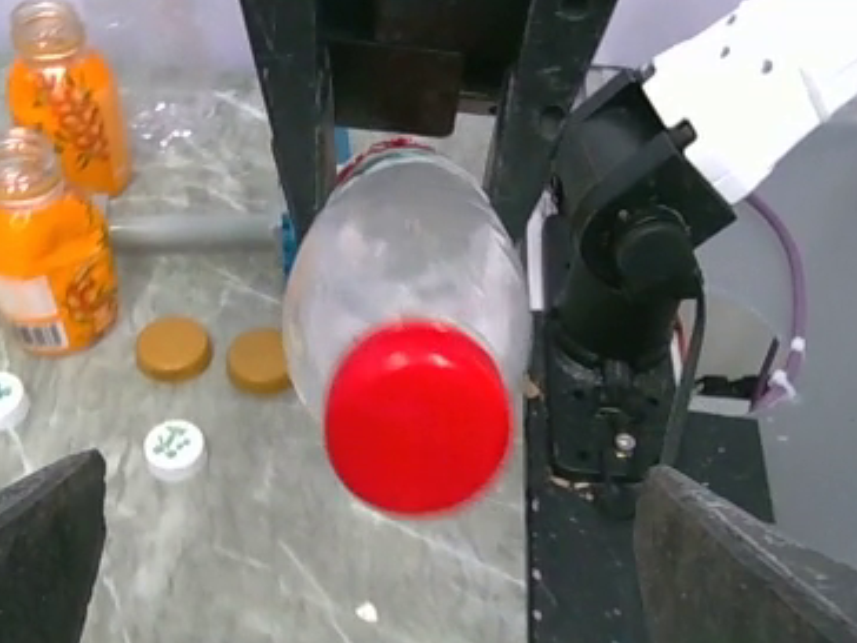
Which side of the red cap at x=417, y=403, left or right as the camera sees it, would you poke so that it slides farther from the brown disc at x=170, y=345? Left
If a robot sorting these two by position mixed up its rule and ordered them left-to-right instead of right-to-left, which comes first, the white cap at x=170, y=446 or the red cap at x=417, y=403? The white cap
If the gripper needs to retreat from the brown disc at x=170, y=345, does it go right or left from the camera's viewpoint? Right
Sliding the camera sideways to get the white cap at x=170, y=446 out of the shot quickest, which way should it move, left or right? Right
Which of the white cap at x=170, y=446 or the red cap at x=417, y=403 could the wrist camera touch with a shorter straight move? The red cap
